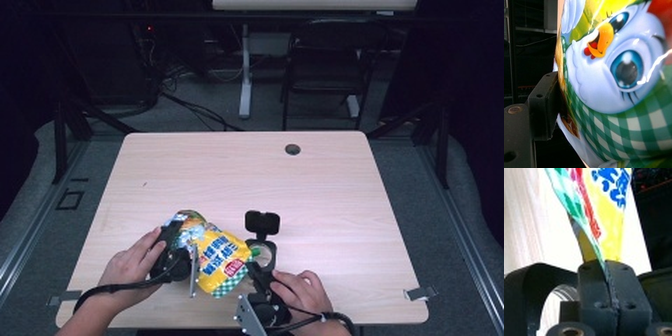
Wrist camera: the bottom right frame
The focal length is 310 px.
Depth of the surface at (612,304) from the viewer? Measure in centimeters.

8.1 cm

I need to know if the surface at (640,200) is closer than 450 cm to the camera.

yep

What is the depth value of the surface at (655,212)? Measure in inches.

85.1 in

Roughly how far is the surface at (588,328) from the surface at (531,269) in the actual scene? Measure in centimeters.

6.4 cm

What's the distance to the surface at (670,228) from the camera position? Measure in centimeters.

202.9 cm

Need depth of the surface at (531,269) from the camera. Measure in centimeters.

13.1 cm

